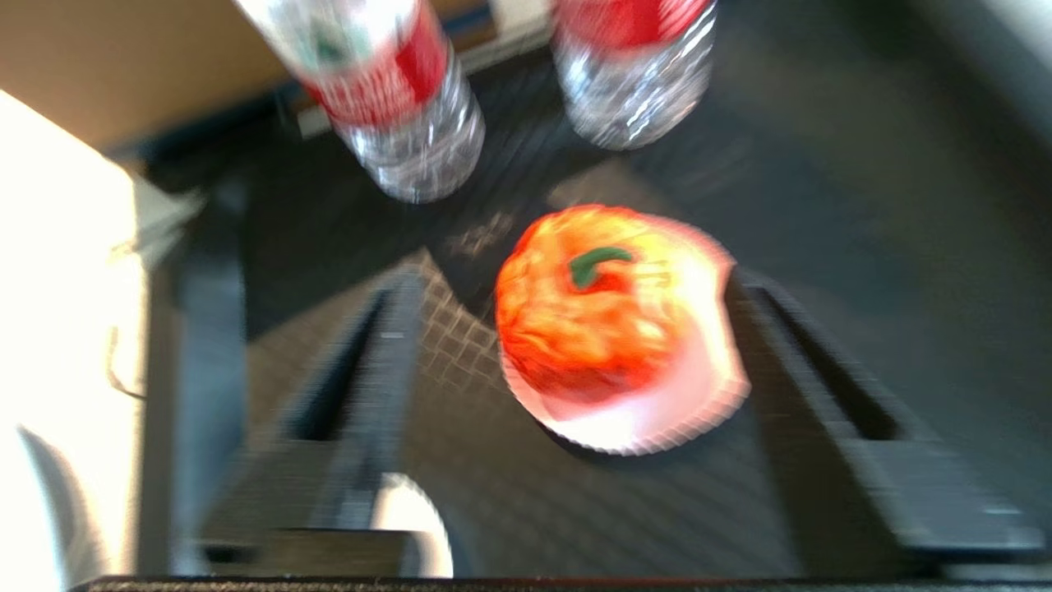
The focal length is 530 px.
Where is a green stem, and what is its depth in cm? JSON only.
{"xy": [586, 261], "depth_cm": 18.4}
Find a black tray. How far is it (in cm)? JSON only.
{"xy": [754, 504], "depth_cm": 20.7}
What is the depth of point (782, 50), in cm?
27.7
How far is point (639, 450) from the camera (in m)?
0.224
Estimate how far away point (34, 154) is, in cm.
38.3
